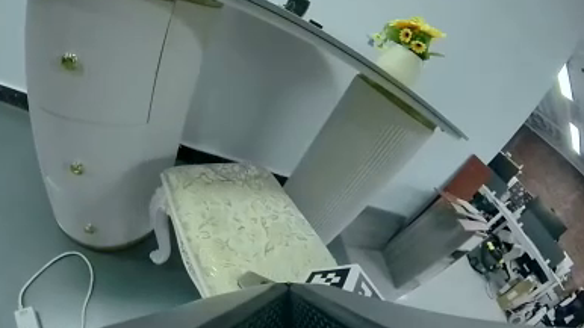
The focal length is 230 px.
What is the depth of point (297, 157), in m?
1.107
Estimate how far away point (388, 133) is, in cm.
54.7
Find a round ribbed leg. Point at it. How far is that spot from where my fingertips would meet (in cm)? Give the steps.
Where the fingertips would meet: pixel (309, 276), depth: about 11.0 cm
Round ribbed leg: pixel (372, 135), depth: about 56.6 cm
Ahead = object depth - fingertip depth = 56.6 - 11.0 = 45.6 cm
Right of the fingertips: about 19.6 cm
Down from the fingertips: about -14.7 cm
Straight-line distance = sqrt(ahead^2 + right^2 + down^2) = sqrt(45.6^2 + 19.6^2 + (-14.7)^2) = 51.8 cm
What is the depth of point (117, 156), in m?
0.386
